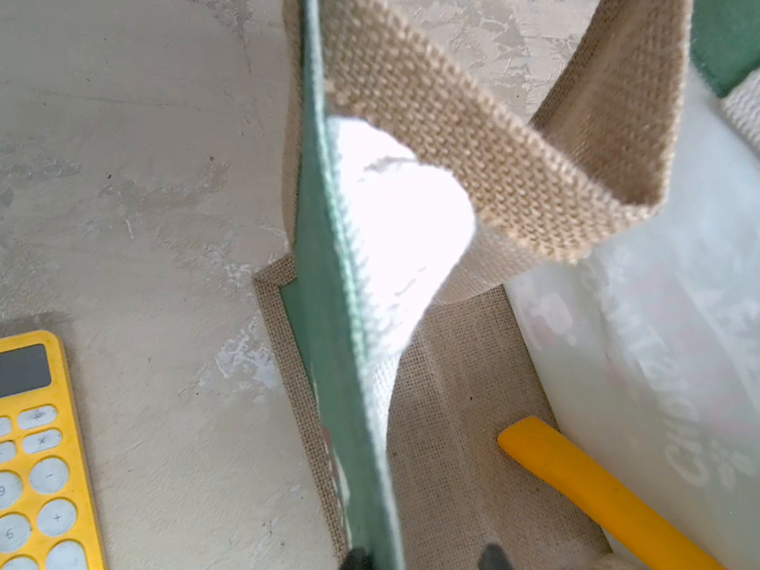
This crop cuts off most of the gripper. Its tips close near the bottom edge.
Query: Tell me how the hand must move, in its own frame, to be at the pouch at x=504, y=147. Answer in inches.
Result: 0.5 inches right, 3.0 inches up, 0.9 inches forward
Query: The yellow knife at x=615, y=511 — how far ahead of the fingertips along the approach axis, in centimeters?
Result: ~11.6 centimeters
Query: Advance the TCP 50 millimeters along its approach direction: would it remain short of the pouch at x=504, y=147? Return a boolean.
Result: false
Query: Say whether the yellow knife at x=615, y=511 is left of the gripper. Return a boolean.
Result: false
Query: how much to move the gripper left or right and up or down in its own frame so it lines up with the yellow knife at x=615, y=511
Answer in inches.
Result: 4.1 inches right, 4.8 inches down
